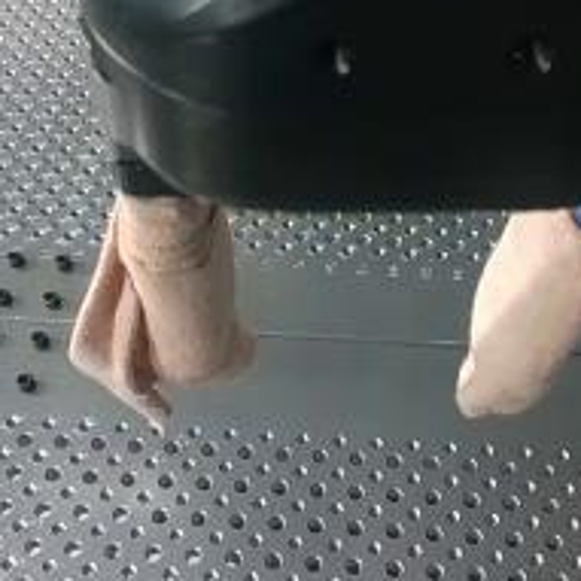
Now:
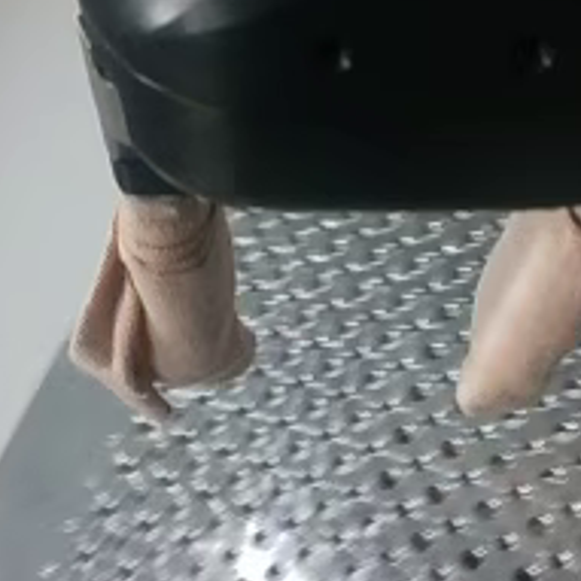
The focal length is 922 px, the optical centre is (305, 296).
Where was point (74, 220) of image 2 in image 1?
out of view
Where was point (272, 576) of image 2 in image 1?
out of view
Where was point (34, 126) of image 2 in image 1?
out of view
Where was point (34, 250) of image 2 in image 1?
out of view
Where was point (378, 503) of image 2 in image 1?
out of view
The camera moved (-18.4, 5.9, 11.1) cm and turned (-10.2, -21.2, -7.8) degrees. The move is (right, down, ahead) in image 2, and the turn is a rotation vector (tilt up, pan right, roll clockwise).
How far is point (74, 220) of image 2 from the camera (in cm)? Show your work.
Match in image 1: out of view, so can't triangulate
Depth ~ 50.2 cm
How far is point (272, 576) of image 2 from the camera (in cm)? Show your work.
Match in image 1: out of view, so can't triangulate
Depth ~ 36.2 cm
